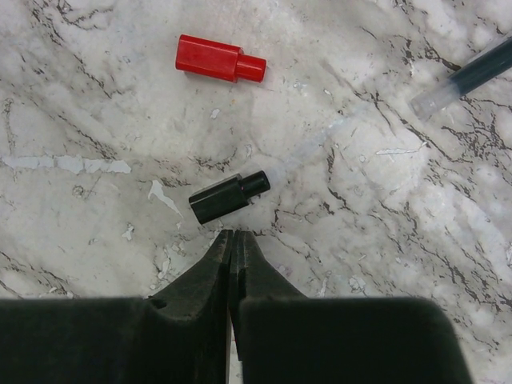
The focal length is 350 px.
Only counting the approach direction, the red cap near (213, 59) is forward of the fingertip plane by 0.042 m.
